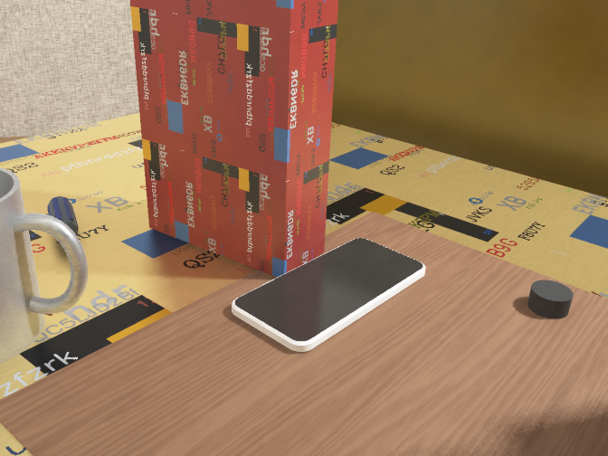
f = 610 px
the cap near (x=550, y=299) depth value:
43.1cm
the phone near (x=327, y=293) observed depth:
44.2cm
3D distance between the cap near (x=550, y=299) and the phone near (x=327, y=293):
16.1cm
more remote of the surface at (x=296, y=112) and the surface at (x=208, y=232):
the surface at (x=208, y=232)
